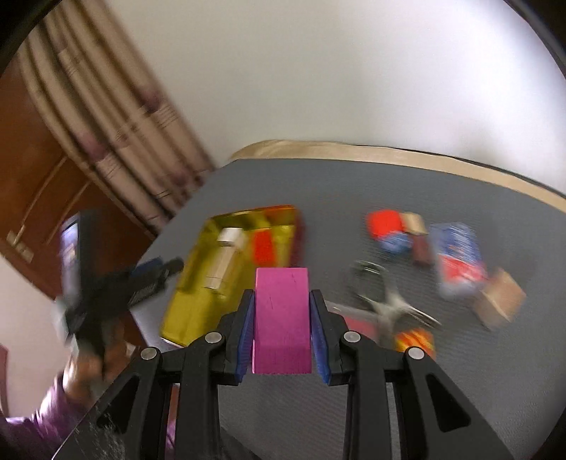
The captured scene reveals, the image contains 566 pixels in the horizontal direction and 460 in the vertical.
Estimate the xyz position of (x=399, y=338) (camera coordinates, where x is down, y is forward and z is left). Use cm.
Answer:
(9.9, 17.6, -11.5)

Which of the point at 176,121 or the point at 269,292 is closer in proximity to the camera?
the point at 269,292

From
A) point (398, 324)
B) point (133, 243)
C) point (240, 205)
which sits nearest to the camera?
point (398, 324)

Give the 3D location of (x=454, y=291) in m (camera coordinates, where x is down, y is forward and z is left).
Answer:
(0.059, 0.180, -0.190)

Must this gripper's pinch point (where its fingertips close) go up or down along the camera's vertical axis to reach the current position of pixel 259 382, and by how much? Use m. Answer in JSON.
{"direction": "down", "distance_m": 0.120}

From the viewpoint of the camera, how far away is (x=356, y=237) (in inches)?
10.79

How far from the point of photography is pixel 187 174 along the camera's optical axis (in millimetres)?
893

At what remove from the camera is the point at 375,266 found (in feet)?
0.780

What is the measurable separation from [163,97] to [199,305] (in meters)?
0.826

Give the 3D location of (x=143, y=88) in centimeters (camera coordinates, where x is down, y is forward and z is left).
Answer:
(-57.8, 56.5, 53.4)

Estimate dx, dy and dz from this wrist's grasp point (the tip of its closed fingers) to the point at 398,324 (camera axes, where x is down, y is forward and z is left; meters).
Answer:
(0.052, 0.060, -0.118)

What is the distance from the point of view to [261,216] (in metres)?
0.330

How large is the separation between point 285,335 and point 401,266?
19.0cm

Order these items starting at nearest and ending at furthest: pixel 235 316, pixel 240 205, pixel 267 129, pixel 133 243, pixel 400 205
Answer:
pixel 235 316 → pixel 400 205 → pixel 240 205 → pixel 267 129 → pixel 133 243

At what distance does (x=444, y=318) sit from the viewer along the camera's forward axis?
17.0 centimetres

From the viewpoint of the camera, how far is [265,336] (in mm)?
96

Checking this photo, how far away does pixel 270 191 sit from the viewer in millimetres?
385

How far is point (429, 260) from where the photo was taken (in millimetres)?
215

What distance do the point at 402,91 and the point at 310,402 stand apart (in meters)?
0.520

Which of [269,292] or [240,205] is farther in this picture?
[240,205]

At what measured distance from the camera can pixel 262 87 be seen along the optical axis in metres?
0.447

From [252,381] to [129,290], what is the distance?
15.8 centimetres

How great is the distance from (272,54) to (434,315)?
0.550 metres

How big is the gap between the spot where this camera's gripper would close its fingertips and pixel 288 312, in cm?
2.7

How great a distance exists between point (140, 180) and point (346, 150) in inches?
31.04

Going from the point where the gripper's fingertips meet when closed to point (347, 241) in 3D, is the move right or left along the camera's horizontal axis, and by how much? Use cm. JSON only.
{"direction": "right", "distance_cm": 8.4}

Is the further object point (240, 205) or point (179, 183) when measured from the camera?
point (179, 183)
